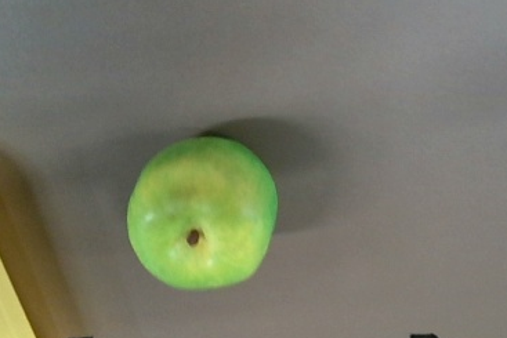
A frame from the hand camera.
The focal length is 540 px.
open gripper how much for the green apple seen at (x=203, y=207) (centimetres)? Something like 7.7 centimetres.
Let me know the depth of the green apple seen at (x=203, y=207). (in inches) Maybe 10.3 inches.
